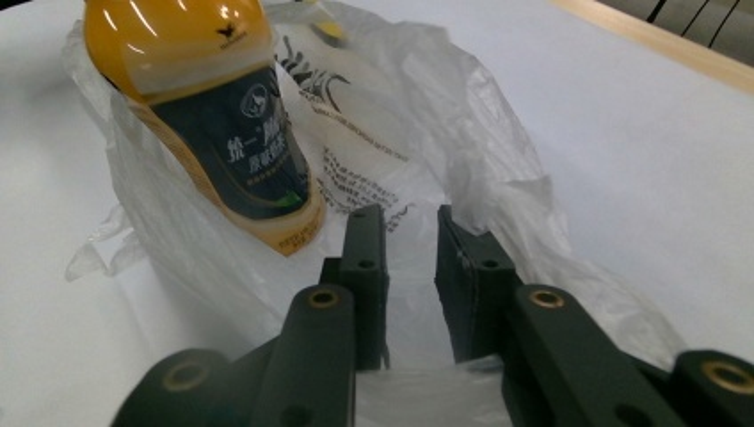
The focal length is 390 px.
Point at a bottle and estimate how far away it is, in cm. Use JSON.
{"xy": [182, 54], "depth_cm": 11.5}
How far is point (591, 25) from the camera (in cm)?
32.5
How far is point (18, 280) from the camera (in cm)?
22.0
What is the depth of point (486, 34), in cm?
33.0
